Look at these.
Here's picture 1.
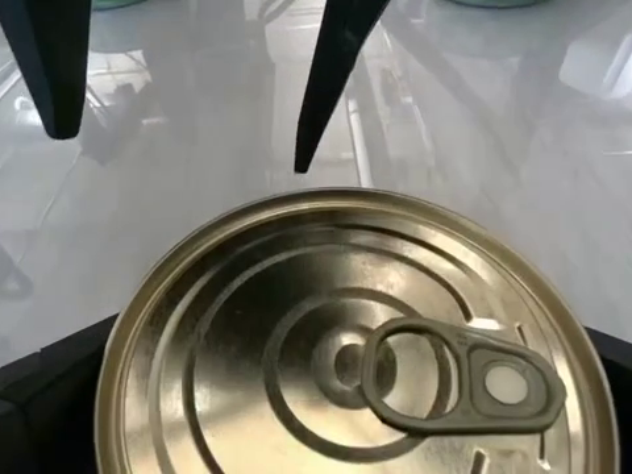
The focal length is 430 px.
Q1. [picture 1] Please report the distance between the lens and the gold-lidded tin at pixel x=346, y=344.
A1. 2.9 in.

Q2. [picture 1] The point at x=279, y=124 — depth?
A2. 8.2 in.

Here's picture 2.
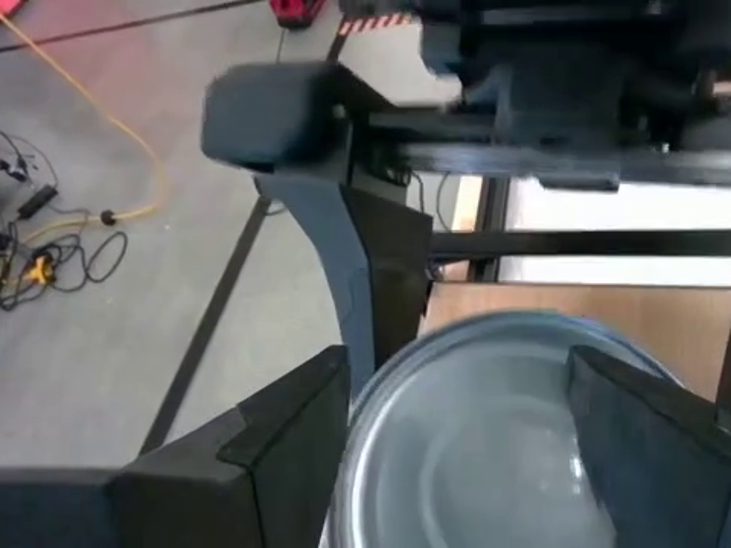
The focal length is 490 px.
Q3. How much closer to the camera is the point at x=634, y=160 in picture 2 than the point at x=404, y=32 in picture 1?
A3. 6.7 in.

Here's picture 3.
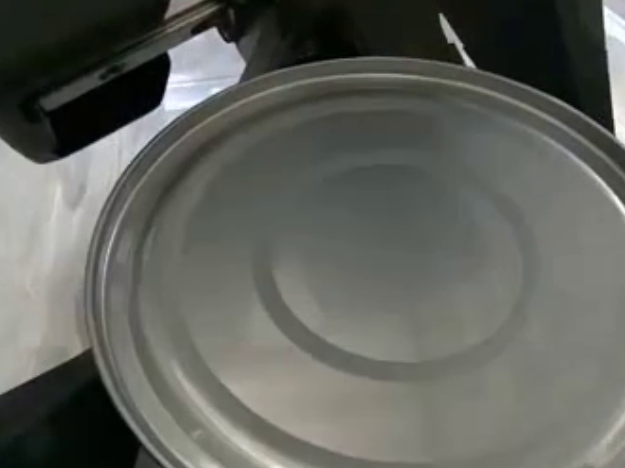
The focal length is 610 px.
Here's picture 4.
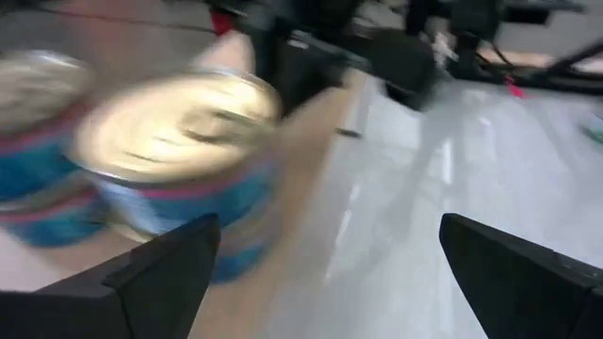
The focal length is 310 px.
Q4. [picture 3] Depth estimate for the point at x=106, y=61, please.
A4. 4.3 in.

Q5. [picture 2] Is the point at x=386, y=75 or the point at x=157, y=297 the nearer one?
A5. The point at x=157, y=297.

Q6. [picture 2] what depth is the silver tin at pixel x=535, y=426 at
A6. 4.2 in.

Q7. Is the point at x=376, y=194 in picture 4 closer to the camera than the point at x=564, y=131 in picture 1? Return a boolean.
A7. False

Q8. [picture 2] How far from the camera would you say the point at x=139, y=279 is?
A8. 77.4 in.

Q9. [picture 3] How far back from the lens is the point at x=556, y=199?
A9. 3.8 in.

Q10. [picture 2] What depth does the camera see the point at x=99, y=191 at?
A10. 95.5 in.

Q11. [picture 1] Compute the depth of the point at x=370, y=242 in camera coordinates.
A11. 3.4 in.

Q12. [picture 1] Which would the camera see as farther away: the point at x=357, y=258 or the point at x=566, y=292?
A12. The point at x=566, y=292.

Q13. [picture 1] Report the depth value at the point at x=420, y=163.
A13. 7.3 in.

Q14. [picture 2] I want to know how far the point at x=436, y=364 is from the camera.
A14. 4.6 in.

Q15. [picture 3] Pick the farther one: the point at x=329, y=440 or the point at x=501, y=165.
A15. The point at x=501, y=165.

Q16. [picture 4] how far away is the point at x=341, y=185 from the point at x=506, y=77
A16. 17.5 in.

